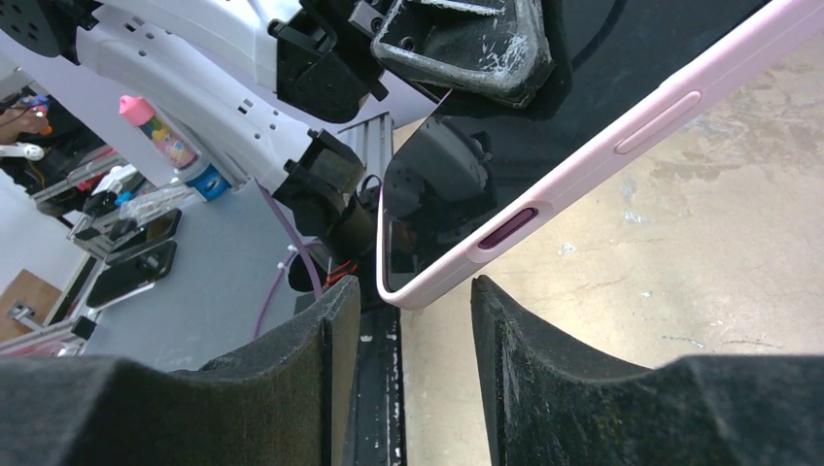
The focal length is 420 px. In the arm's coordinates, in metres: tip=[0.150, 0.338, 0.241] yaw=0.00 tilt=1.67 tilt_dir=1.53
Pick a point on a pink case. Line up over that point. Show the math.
Pink case: at (785, 23)
Spot straight below the gripper: (415, 282)
Gap right in the picture ≈ 0.095 m
Gap up in the picture ≈ -0.018 m, ignoring height (the point only appears above the landing spot because of the viewpoint)
Picture right, in the arm's axes = (cos(yaw), sin(yaw)) = (cos(0.00), sin(0.00)) = (1.000, 0.000)
Picture up, in the arm's axes = (-sin(yaw), cos(yaw)) = (0.000, 1.000)
Move = gap right * picture right + gap up * picture up = 0.095 * (1.000, 0.000) + (-0.018) * (0.000, 1.000) = (0.095, -0.018) m
New position = tip + move = (0.150, 0.338) + (0.095, -0.018) = (0.245, 0.320) m
Length of the move = sqrt(0.095^2 + (-0.018)^2) = 0.097 m
Lined up to begin with (within 0.02 m)? 0.097 >= 0.02, so no
